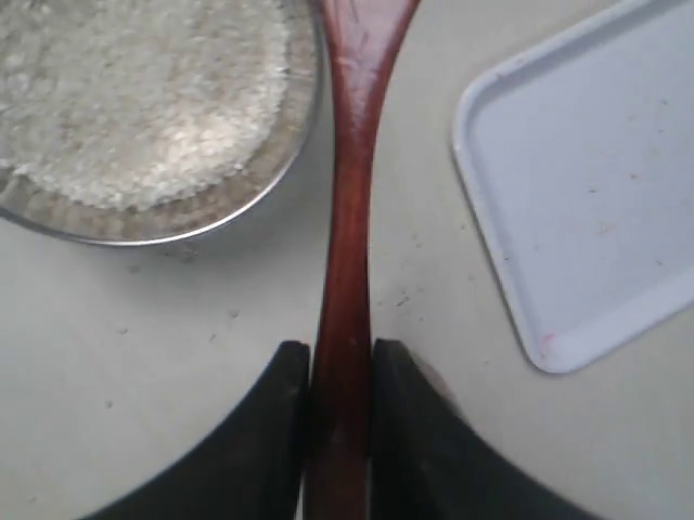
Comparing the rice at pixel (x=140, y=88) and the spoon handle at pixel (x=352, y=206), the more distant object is the rice.
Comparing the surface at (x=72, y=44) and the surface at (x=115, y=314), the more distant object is the surface at (x=115, y=314).
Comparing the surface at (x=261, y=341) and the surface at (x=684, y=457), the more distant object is the surface at (x=684, y=457).
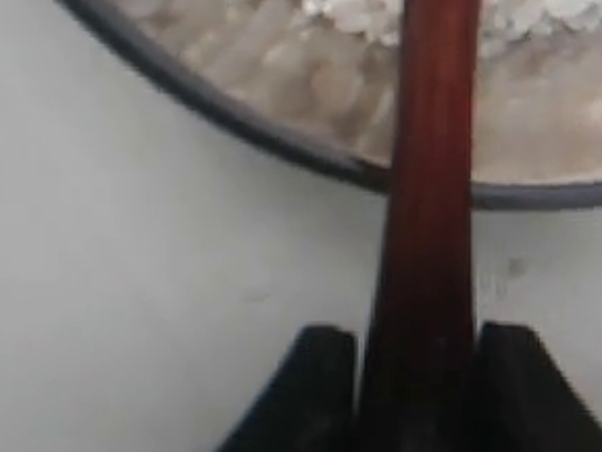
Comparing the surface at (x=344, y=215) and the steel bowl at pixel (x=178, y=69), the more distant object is the surface at (x=344, y=215).
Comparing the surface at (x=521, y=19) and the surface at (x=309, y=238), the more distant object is the surface at (x=309, y=238).
